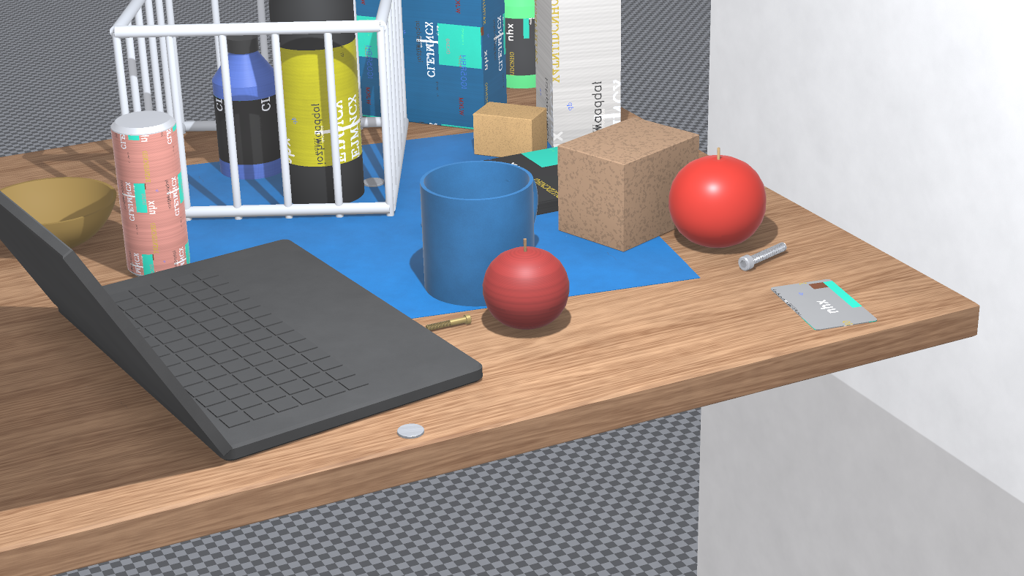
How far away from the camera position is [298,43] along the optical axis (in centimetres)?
157.5

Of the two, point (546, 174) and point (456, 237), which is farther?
point (546, 174)

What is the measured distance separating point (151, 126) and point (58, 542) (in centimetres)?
43.1

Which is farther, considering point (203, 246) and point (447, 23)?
point (447, 23)

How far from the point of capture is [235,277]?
1462mm

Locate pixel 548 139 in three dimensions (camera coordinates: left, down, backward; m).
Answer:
(-0.037, -0.150, -1.784)

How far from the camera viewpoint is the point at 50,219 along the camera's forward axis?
1.604 metres

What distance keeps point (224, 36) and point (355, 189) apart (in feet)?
0.643

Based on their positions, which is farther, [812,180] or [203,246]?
[812,180]

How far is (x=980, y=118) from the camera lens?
5.609 feet

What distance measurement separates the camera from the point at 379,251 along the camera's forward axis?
60.54 inches

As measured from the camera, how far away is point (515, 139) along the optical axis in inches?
68.36

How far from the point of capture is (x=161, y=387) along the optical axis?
119.1 centimetres

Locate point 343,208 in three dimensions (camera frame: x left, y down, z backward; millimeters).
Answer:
(153, -72, -1607)

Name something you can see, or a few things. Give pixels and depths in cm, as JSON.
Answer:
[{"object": "bolt", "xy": [761, 256], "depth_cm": 149.0}, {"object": "bottle", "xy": [249, 111], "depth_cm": 168.2}]

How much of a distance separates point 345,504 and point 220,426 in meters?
1.610

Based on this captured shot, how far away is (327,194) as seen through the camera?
1.632m

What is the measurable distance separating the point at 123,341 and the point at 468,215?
0.332 m
